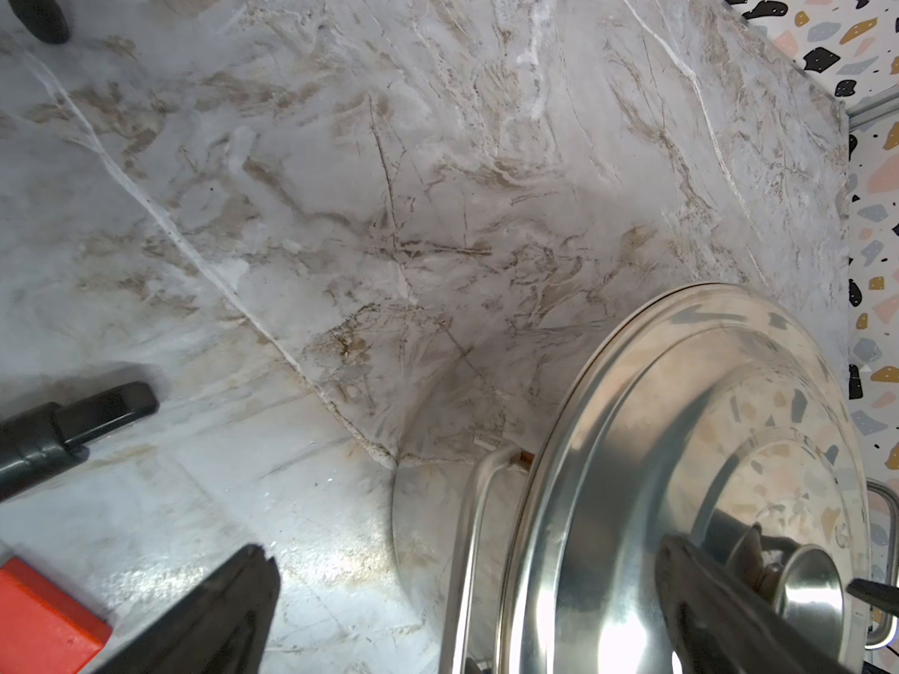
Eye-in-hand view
1. how much left or right till im lined up with the black marker
For the black marker: 19.7 cm to the left.
